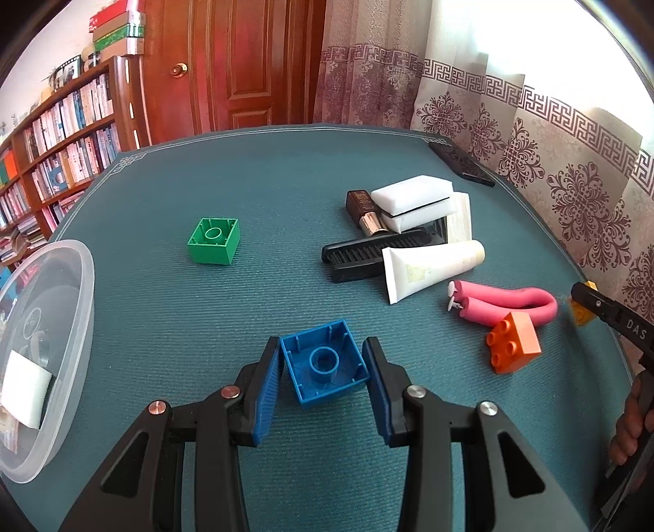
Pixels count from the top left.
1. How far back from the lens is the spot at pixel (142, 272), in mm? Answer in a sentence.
Along the camera's viewing axis, the spot at pixel (142, 272) is 169 millimeters out.
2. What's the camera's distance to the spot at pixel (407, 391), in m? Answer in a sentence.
The spot at pixel (407, 391) appears at a camera distance of 0.076 meters.
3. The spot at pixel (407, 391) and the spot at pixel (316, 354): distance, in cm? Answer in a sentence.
In the real scene, the spot at pixel (407, 391) and the spot at pixel (316, 354) are separated by 4.2 centimeters, point to point.
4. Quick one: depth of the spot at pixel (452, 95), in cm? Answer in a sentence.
The estimated depth of the spot at pixel (452, 95) from the camera is 41.8 centimeters.
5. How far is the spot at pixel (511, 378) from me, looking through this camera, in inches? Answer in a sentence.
Along the camera's viewing axis, the spot at pixel (511, 378) is 5.0 inches out.
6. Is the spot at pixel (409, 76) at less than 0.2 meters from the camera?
no
